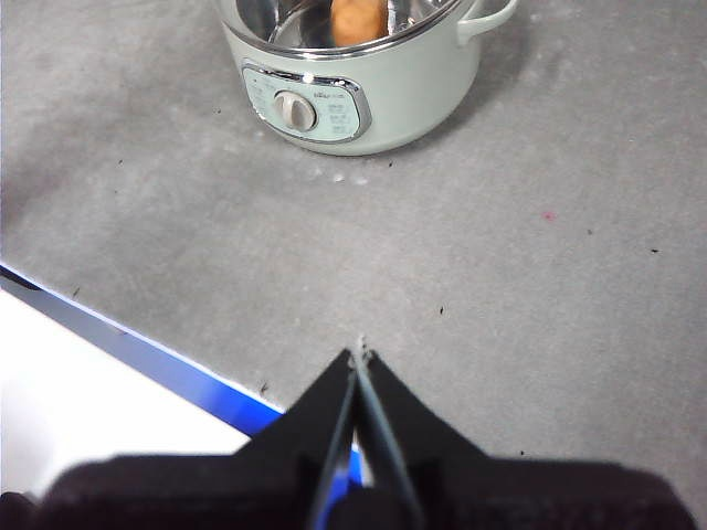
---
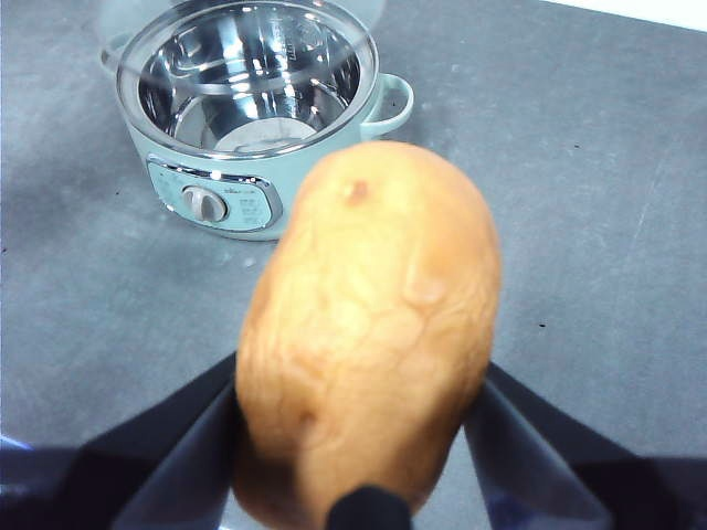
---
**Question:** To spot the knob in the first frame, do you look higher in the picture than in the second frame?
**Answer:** Yes.

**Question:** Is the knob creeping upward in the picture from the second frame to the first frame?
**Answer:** Yes.

